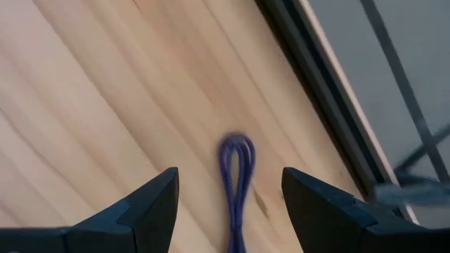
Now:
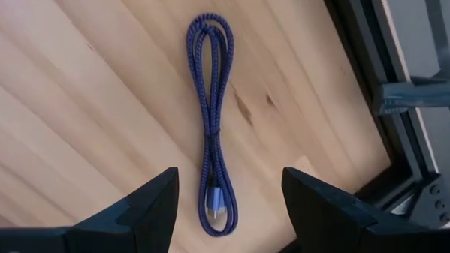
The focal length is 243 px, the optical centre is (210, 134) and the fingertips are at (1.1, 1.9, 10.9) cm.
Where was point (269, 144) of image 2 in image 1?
[283, 235]
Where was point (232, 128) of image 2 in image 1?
[252, 222]
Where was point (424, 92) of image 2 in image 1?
[409, 192]
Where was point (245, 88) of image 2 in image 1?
[263, 187]
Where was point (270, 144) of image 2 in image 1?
[284, 235]
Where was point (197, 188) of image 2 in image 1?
out of view
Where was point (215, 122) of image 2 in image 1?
[239, 217]
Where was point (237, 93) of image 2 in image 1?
[256, 192]
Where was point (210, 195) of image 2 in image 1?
out of view
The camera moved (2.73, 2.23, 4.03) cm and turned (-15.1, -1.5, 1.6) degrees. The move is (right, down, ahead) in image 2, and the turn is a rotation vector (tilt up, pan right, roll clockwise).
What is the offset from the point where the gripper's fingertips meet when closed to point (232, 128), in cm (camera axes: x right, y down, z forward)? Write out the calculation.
Match in image 1: (252, 222)
Lens distortion: small
Corrected for the turn = (252, 222) rotated by (15.1, 1.5, -1.6) degrees = (258, 153)
Shift in x = 258 - 232 = 26 px
Pixels from centre = 258 - 210 = 48 px
Depth = (focal length × move right - pixels from centre × move ahead) / shift = (243 × 2.73 - 48 × 4.03) / 26 = (663.39 - 193.44) / 26 = 469.95 / 26 = 18.1 cm
Right of the camera = (x - centre x) × depth / focal length = (232 - 210) × 18.1 / 243 = 1.6 cm
Down from the camera = (y - centre y) × depth / focal length = (128 - 134) × 18.1 / 243 = -0.4 cm
Offset = (right, down, depth) - fingertips = (1.6, -0.4, 18.1) - (1.1, 1.9, 10.9) = (0.5, -2.3, 7.2) cm
Between the fingers? no
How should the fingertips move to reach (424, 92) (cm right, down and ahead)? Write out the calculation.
Match in image 1: (409, 192)
Lens distortion: small
Corrected for the turn = (409, 192) rotated by (15.1, 1.5, -1.6) degrees = (415, 122)
Shift in y = 122 - 92 = 30 px
Pixels from centre = 122 - 134 = -12 px
Depth = (focal length × move down - pixels from centre × move ahead) / shift = (243 × 2.23 - (-12) × 4.03) / 30 = (541.89 - (-48.36)) / 30 = 590.25 / 30 = 19.7 cm
Right of the camera ≈ 17.6 cm
Down from the camera ≈ -3.4 cm
Offset = (right, down, depth) - fingertips = (17.6, -3.4, 19.7) - (1.1, 1.9, 10.9) = (16.5, -5.3, 8.8) cm
Between the fingers? no
